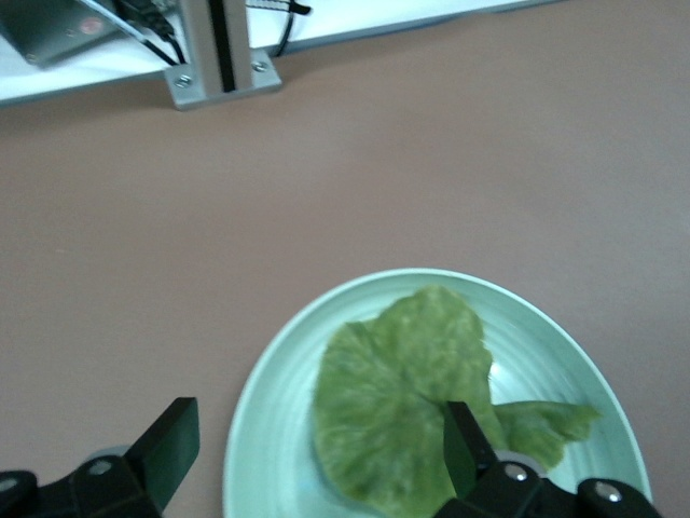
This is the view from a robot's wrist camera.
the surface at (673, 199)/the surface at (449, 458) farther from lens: The surface at (673, 199)
